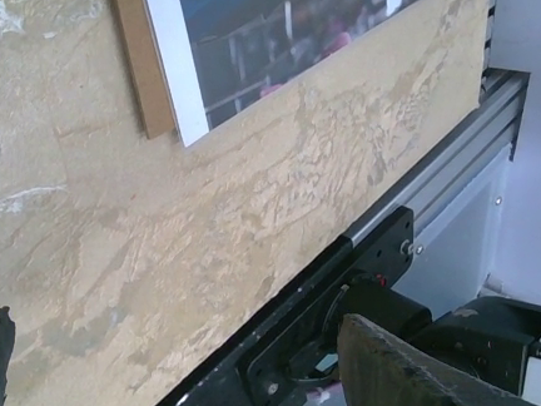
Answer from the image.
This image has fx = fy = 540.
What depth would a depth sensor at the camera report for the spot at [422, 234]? Roughly 50.6 cm from the viewpoint.
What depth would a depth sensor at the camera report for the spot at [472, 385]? Roughly 9.8 cm from the viewpoint.
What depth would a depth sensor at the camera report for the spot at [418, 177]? Roughly 46.5 cm from the viewpoint.
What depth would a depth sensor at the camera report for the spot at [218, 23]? Roughly 24.2 cm from the viewpoint.
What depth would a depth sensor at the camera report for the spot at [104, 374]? Roughly 26.6 cm from the viewpoint.
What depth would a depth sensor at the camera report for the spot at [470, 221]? Roughly 58.5 cm from the viewpoint.
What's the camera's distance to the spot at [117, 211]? 23.9 cm from the camera.
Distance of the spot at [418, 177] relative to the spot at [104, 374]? About 30.6 cm, straight-line.
